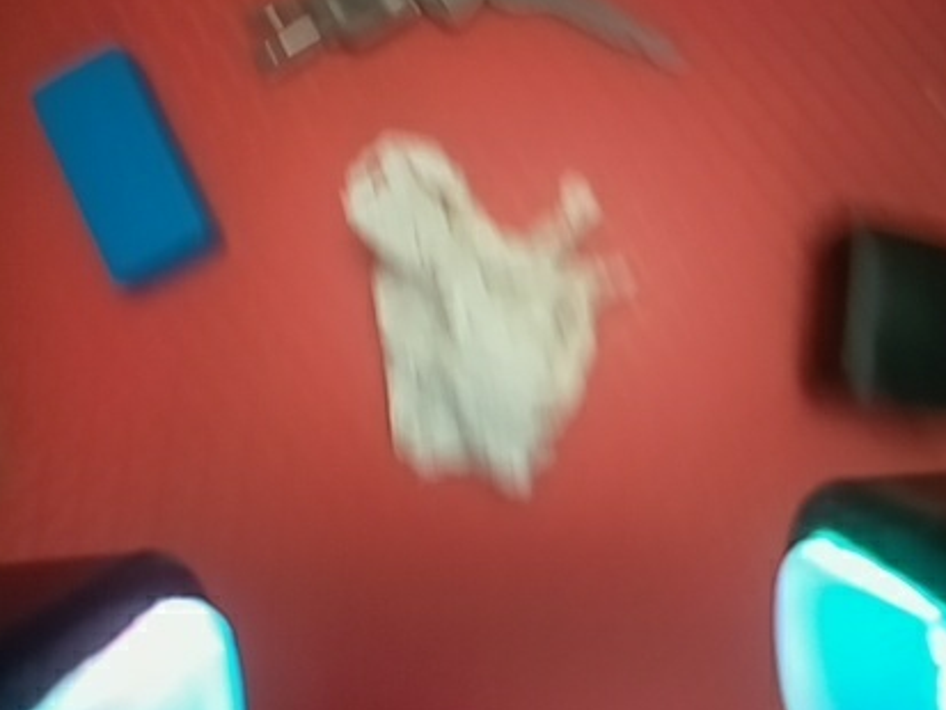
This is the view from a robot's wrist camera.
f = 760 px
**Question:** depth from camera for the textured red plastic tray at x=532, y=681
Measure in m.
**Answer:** 0.193 m

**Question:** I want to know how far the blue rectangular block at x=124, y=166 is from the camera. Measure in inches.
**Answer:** 7.5 in

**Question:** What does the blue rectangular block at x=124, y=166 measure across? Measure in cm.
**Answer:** 2.9 cm

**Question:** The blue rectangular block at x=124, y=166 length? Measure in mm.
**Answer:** 59 mm

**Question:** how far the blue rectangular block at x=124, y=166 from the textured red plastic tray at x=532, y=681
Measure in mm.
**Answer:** 169 mm

